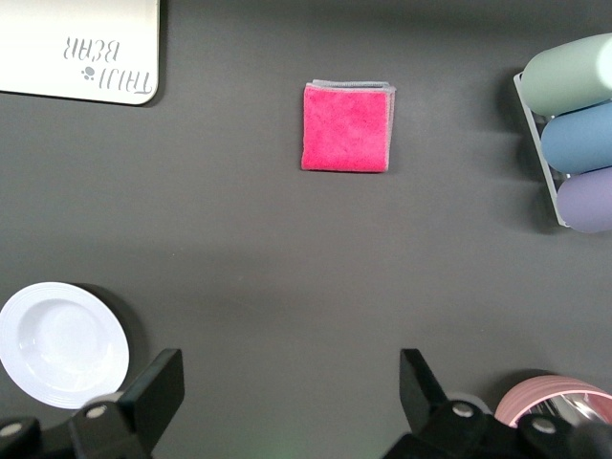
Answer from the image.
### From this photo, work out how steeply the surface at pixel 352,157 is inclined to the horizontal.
6°

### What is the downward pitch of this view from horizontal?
78°

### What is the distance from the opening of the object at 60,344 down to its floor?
2.2cm

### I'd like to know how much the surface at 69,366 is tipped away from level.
10°

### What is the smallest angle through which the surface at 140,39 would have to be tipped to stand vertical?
89°

